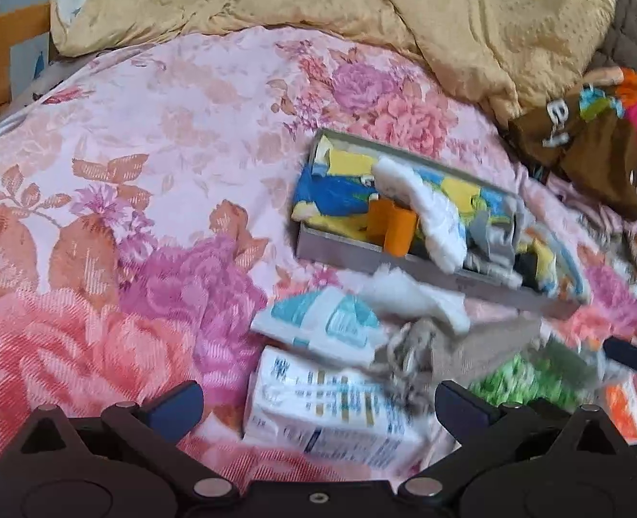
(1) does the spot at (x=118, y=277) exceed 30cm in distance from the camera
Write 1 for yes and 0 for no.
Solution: 0
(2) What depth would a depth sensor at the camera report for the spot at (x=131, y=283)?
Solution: approx. 18.6cm
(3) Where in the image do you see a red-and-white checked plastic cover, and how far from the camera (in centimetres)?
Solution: not in frame
